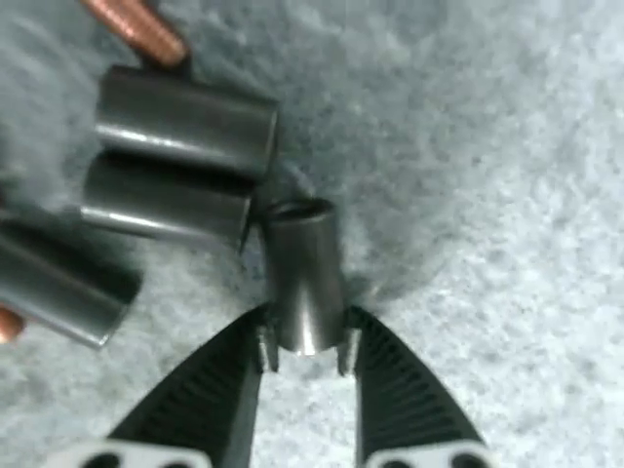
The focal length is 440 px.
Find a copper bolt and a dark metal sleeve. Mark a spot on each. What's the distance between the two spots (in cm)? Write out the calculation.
Copper bolt: pixel (131, 19), depth ≈ 8.5 cm
Dark metal sleeve: pixel (161, 116), depth ≈ 8.7 cm
Gap in the image plane ≈ 1.9 cm
Depth gap = 8.7 − 8.5 = 0.2 cm
Straight-line distance = √(gap in the image plane² + depth gap²) = √(1.9² + 0.2²) = 1.9 cm
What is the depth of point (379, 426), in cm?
8.7
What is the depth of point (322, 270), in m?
0.105
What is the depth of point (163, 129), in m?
0.087
